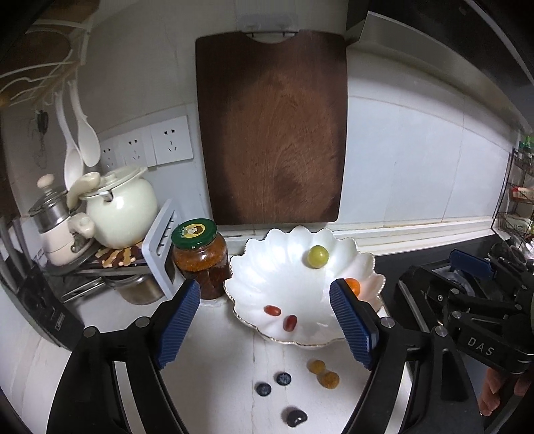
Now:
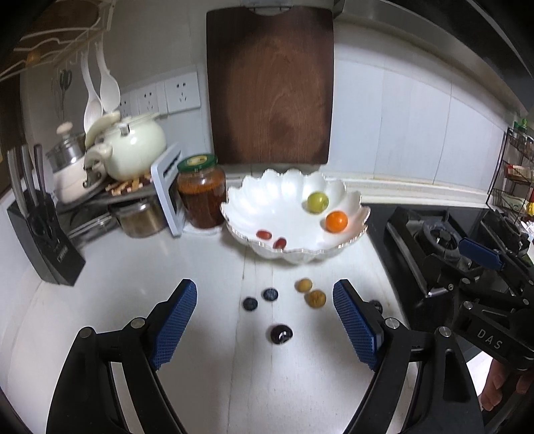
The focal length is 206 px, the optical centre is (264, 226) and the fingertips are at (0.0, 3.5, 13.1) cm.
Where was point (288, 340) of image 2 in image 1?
[303, 422]
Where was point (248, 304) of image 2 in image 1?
[262, 390]
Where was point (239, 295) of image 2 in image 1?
[251, 380]
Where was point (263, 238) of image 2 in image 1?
[271, 315]
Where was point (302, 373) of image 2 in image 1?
out of view
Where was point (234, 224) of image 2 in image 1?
[239, 302]
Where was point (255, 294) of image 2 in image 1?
[267, 378]
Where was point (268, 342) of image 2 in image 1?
[284, 426]
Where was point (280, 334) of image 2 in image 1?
[295, 420]
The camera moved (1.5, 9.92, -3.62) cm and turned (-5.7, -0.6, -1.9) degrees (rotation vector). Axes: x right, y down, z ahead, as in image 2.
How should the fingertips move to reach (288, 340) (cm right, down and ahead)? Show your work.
Same point in image 1: (303, 422)
Lens distortion: too large to triangulate
Depth by eye: about 23.6 cm
Right of the camera: about 3.1 cm
Down from the camera: about 14.7 cm
From the fingertips = (right, down, depth) - fingertips = (3.1, 14.7, 23.6) - (0.0, 3.5, 13.1) = (3.1, 11.2, 10.5) cm
Between the fingers? no
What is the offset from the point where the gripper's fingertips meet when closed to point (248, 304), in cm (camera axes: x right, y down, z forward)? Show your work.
Same point in image 1: (262, 390)
Lens distortion: too large to triangulate
Depth by eye: about 28.2 cm
Right of the camera: about -2.2 cm
Down from the camera: about 11.2 cm
From the fingertips = (right, down, depth) - fingertips = (-2.2, 11.2, 28.2) - (0.0, 3.5, 13.1) = (-2.2, 7.7, 15.1) cm
Between the fingers? no
